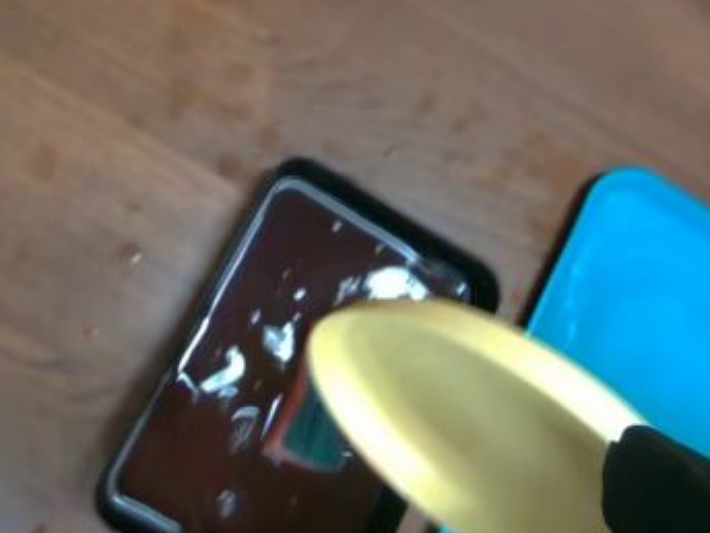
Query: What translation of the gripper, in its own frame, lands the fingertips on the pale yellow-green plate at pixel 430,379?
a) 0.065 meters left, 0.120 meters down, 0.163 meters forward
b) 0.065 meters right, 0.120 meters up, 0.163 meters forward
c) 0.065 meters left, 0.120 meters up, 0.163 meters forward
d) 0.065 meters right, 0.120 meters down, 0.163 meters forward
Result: d
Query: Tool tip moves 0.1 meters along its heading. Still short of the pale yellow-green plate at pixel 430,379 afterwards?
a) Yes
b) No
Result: a
